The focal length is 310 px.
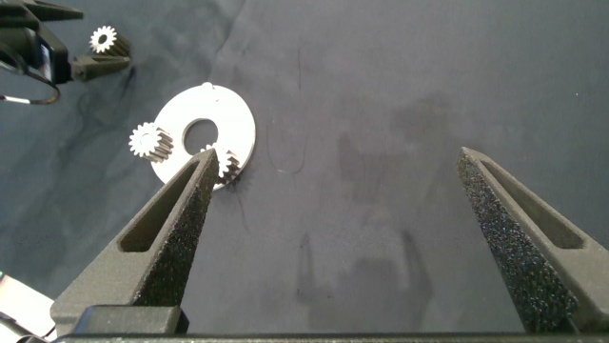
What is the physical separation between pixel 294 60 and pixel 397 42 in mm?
126

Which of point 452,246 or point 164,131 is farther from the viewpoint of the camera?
point 164,131

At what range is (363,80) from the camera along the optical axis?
36.5 cm

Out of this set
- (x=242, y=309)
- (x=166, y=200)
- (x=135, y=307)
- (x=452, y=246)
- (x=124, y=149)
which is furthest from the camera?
(x=124, y=149)

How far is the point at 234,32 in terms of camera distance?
1.367 feet

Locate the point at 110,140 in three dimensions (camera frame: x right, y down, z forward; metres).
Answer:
(-0.265, -0.042, 0.411)

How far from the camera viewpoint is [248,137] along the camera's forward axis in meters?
0.367

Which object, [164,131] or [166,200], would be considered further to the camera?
[164,131]

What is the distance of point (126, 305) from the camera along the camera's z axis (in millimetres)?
64

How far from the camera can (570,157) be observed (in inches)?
12.04

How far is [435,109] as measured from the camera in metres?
0.342

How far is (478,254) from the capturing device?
0.300 m

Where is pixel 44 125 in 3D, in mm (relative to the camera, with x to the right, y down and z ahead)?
(-380, -67, 440)

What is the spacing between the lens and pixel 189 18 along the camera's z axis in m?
0.438

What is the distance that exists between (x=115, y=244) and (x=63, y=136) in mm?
462

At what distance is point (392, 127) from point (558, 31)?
8.25 inches

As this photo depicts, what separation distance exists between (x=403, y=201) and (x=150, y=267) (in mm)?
287

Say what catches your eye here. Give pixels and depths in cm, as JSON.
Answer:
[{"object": "disc", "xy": [238, 124], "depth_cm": 37.4}]
